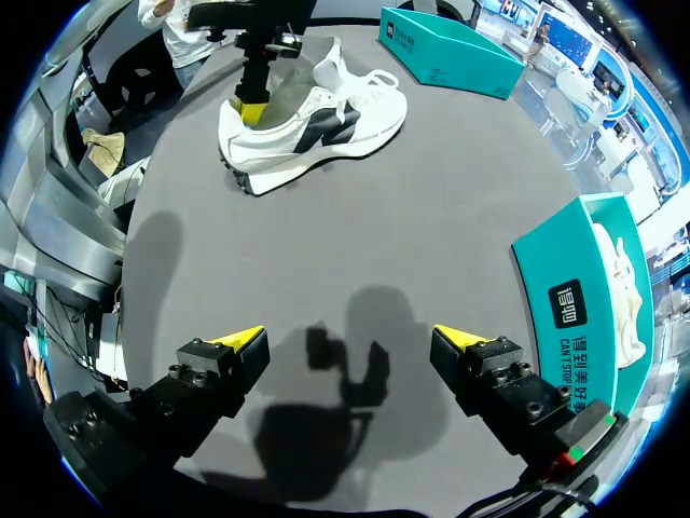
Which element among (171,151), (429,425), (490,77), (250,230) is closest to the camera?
(429,425)

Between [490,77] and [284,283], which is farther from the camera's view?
[490,77]

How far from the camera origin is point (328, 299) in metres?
0.24

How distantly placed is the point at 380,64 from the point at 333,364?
2.131 feet

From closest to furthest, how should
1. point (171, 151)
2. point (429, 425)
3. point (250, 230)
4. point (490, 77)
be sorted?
point (429, 425)
point (250, 230)
point (171, 151)
point (490, 77)

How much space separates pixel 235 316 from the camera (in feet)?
0.75

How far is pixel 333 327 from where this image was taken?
0.23 m

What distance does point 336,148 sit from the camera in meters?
0.28

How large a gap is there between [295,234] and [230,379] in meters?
0.21

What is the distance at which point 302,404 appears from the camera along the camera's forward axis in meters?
0.20

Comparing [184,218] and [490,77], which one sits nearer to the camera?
[184,218]

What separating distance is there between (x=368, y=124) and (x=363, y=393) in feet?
1.09

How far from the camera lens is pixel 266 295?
24.1 centimetres

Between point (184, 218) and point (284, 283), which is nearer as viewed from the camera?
point (284, 283)

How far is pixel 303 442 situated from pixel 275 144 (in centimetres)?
34.3

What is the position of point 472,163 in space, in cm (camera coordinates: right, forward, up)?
(20.7, 32.6, 14.4)

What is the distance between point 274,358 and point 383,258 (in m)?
0.17

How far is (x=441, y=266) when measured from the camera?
26.1cm

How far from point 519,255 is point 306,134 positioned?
1.071ft

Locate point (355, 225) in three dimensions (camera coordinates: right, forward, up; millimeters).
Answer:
(6, 275, 29)

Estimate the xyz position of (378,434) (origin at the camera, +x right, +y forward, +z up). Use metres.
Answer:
(0.032, 0.188, -0.203)

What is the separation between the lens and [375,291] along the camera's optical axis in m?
0.25

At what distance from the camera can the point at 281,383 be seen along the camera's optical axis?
0.678 ft
